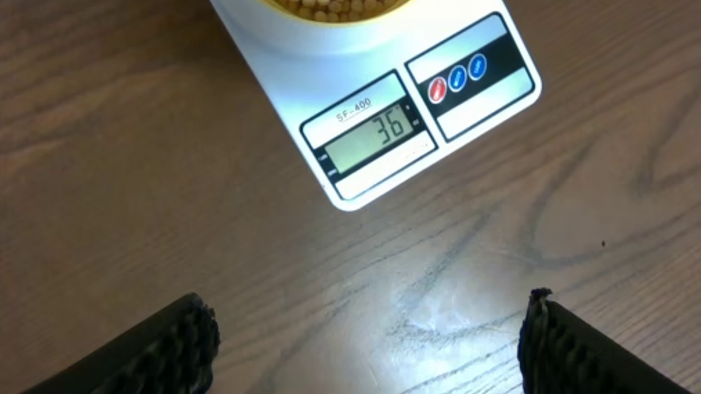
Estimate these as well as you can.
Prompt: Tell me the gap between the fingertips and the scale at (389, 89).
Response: Approx. 19.1 centimetres.

